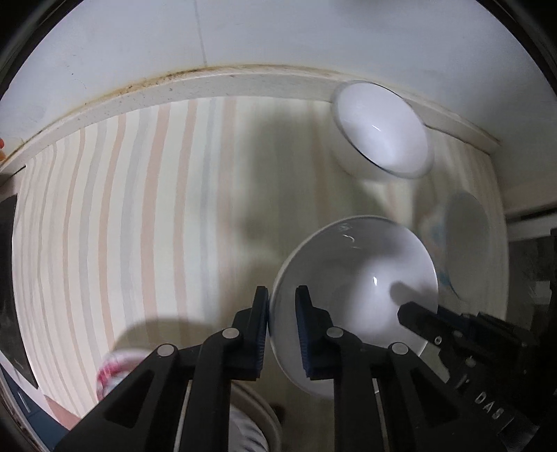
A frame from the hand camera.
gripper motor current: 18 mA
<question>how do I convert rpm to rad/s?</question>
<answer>Multiply the rpm by 2π/60, which is about 0.1047.</answer>
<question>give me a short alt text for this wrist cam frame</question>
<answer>Black gripper at a white cup or bowl</answer>
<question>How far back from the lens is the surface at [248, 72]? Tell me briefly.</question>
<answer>Estimated at 19.5 cm.</answer>
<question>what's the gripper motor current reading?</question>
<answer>18 mA</answer>
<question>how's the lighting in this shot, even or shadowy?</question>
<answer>It's soft indoor light with visible shadows, mostly around the gripper and dishes.</answer>
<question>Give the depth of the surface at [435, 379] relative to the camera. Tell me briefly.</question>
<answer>Somewhere near 4.6 cm.</answer>
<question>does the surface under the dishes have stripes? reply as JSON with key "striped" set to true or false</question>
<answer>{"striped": true}</answer>
